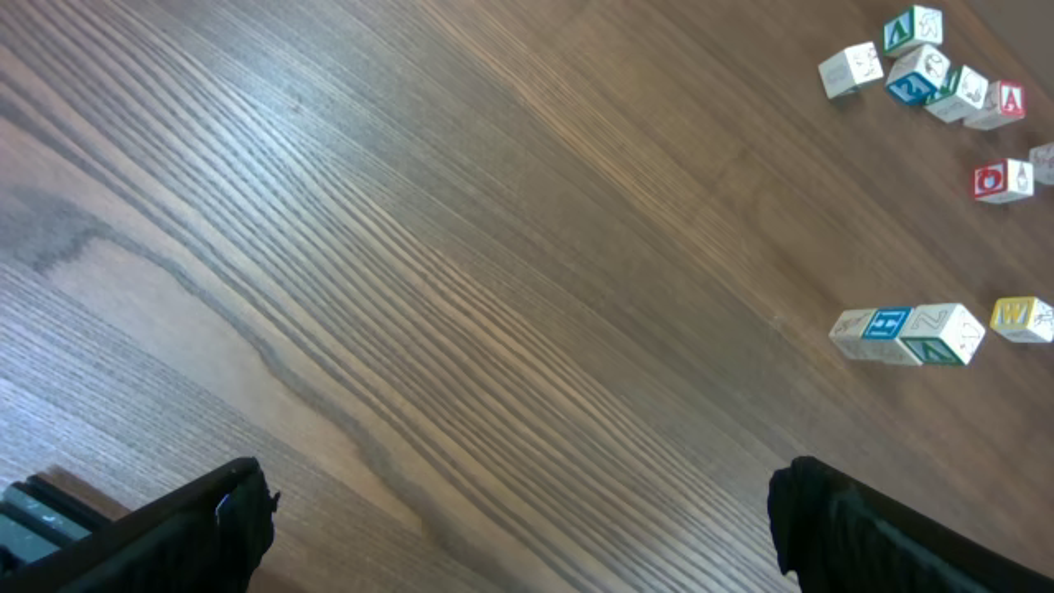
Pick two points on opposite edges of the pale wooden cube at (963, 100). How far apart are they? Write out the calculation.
Physical size ~ 3.8 cm
Edges: (944, 84), (977, 111)
Size in pixels = sqrt((977 - 944)**2 + (111 - 84)**2) = 43 px
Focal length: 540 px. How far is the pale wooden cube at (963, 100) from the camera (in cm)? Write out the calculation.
Depth = focal length * physical size / size in pixels = 540 * 3.8 / 43 = 47.7 cm
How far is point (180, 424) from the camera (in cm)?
30.4
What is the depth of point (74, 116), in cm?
30.3
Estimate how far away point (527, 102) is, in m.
0.38
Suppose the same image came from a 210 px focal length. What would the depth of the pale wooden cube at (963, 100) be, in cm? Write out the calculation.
Depth = focal length * physical size / size in pixels = 210 * 3.8 / 43 = 18.6 cm
